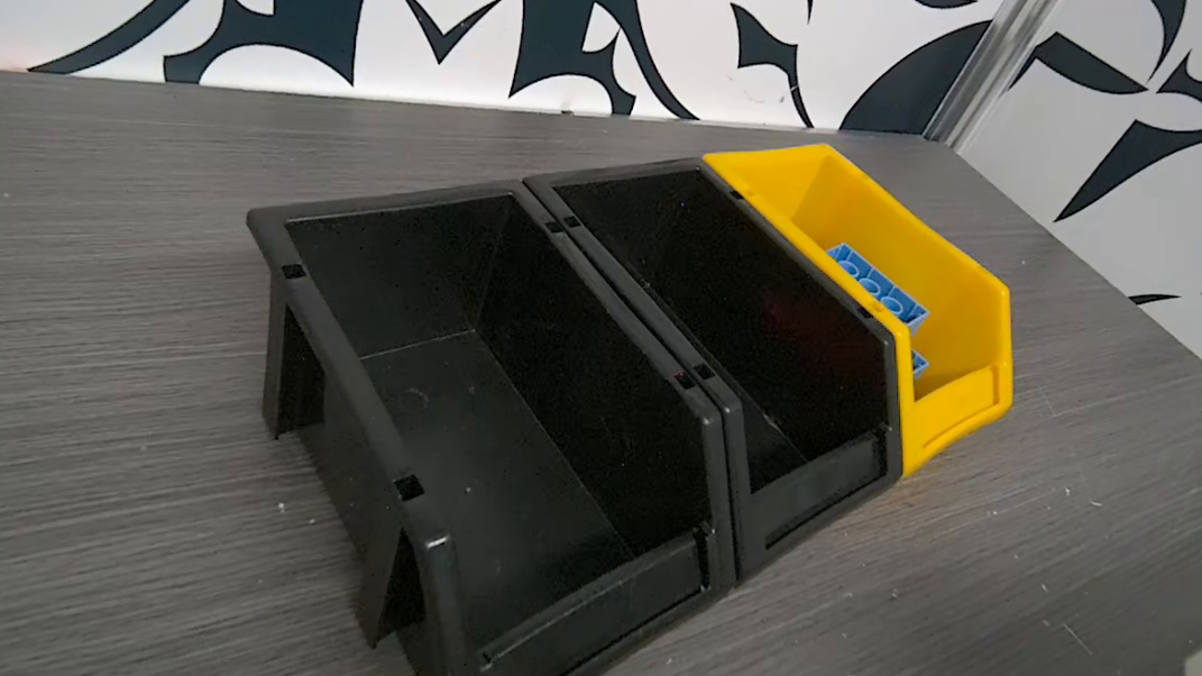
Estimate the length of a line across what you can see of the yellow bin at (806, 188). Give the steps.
Actual span ≈ 18.7 cm
Edges: (806, 146), (983, 425)
Span in pixels = √((983 − 806)² + (425 − 146)²) = 330 px
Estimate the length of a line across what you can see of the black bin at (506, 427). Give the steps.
Actual span ≈ 18.1 cm
Edges: (391, 196), (606, 665)
Span in pixels = √((606 − 391)² + (665 − 196)²) = 516 px
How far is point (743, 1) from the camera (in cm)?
64.7
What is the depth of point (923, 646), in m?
0.33
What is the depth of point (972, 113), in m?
0.84
